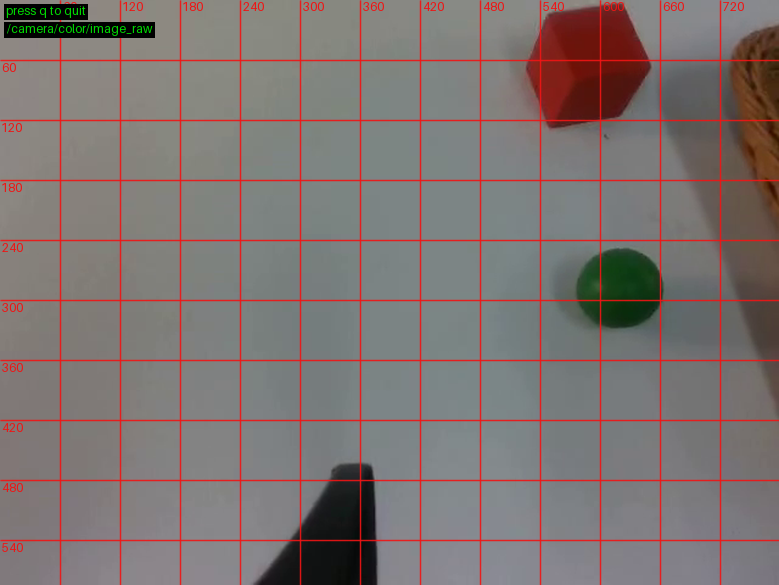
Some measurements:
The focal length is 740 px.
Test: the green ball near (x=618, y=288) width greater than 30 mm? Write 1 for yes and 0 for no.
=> 1
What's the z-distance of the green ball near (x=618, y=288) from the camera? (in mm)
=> 385
